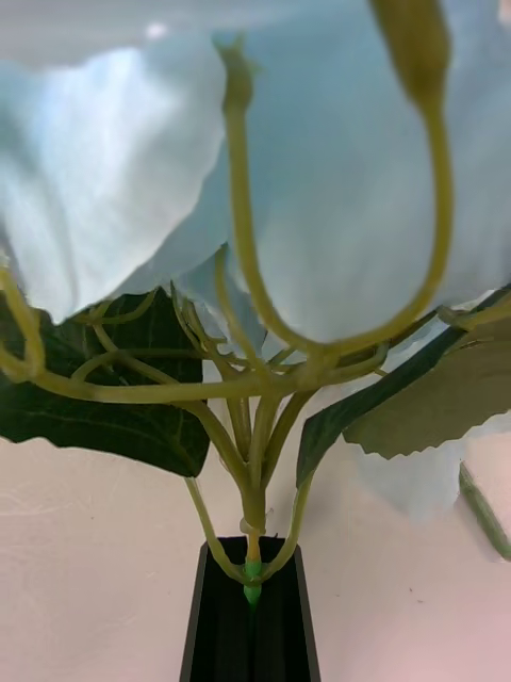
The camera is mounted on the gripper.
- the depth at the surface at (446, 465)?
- ~0.161 metres
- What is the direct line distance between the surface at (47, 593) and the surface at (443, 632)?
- ~0.145 metres
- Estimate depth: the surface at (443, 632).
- ~0.156 metres
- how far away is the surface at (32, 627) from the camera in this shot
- ~0.140 metres
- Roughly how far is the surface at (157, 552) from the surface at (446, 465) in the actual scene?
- ~0.113 metres
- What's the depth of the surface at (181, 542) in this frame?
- ~0.147 metres
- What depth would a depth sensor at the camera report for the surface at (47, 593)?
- ~0.141 metres
